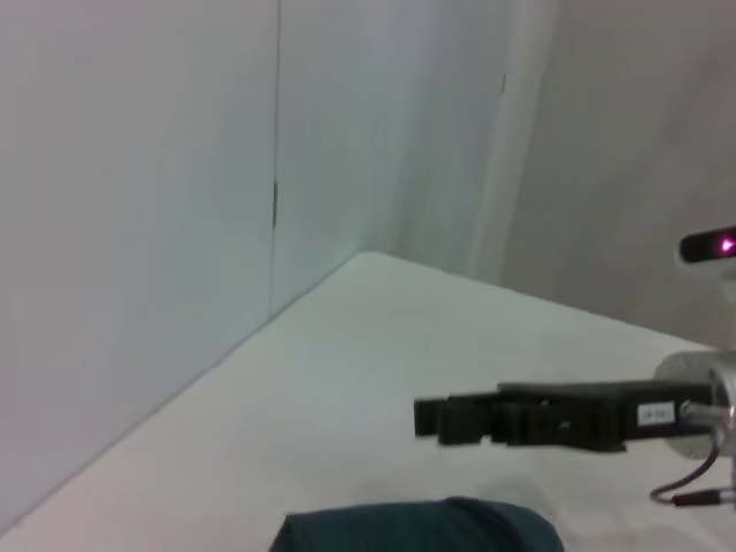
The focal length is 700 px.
I'd like to know which is nearer the camera: point column 461, row 52 or the pale wall near column 174, row 230. Use a full sentence. -> In the depth comparison of point column 461, row 52 and the pale wall near column 174, row 230, the closer one is the pale wall near column 174, row 230.
What's the camera depth reading for point column 484, row 321? Use a full sentence. -> The image puts point column 484, row 321 at a depth of 0.733 m.
What's the depth of point column 144, row 317 in this frame? Use a full sentence. -> Point column 144, row 317 sits 0.500 m from the camera.
What's the distance from my viewpoint to point column 468, row 185? Use a full sentence. -> Point column 468, row 185 is at a depth of 1.156 m.
How far away does point column 133, row 32 sit from the point where this was shot? Use a full sentence. -> The camera is separated from point column 133, row 32 by 0.403 m.
Depth order question: does point column 481, row 199 come after point column 342, row 248 going away from the camera? -> yes
